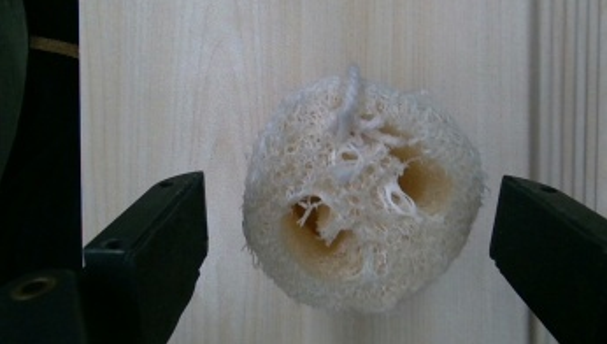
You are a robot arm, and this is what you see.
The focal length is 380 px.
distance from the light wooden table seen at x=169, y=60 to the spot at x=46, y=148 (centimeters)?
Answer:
16.9 cm
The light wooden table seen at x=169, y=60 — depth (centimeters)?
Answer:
18.0 cm
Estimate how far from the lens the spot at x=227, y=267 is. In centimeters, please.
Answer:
18.0 cm
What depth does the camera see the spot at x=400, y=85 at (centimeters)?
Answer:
17.0 cm
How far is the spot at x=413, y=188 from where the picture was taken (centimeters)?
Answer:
9.7 cm
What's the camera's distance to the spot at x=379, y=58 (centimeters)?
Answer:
17.0 cm
